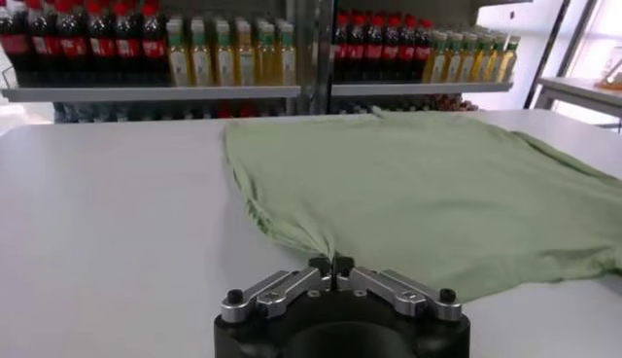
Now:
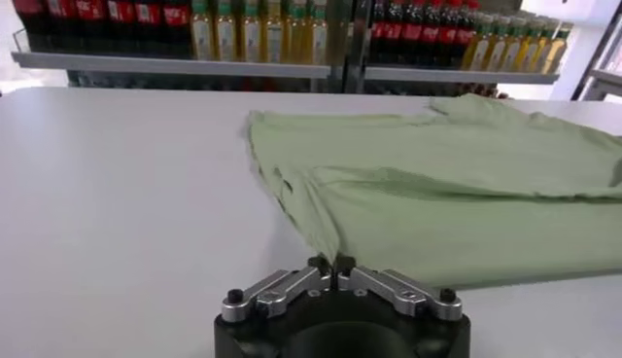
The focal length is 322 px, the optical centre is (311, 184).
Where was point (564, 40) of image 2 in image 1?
[513, 51]
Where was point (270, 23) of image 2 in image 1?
[242, 50]
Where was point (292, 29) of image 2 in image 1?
[262, 55]
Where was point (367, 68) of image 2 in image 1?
[334, 86]
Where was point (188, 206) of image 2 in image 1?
[158, 218]
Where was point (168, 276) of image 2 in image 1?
[141, 270]
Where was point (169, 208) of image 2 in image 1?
[144, 221]
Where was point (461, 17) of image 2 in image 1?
[418, 36]
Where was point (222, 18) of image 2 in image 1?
[197, 48]
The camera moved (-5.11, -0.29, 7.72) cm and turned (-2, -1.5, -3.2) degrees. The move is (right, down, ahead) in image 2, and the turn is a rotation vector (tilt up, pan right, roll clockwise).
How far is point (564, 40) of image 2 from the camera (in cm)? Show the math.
Same point in image 1: (513, 51)
Lens distortion: small
Corrected for the turn = (513, 51) rotated by (2, 1.5, 3.2) degrees = (536, 47)
Parallax in x = 536 - 564 = -28 px
Pixels from centre = 536 - 311 = 225 px
Depth = (focal length * move right - pixels from centre * move ahead) / parallax = (322 * (-5.11) - 225 * 7.72) / (-28) = (-1645.42 - 1737) / (-28) = -3382.42 / (-28) = 120.8 cm
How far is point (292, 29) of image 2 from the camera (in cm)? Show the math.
Same point in image 1: (262, 55)
Lens distortion: small
Corrected for the turn = (262, 55) rotated by (2, 1.5, 3.2) degrees = (278, 40)
Parallax in x = 278 - 292 = -14 px
Pixels from centre = 278 - 311 = -33 px
Depth = (focal length * move right - pixels from centre * move ahead) / parallax = (322 * (-5.11) - (-33) * 7.72) / (-14) = (-1645.42 - (-254.76)) / (-14) = -1390.66 / (-14) = 99.3 cm
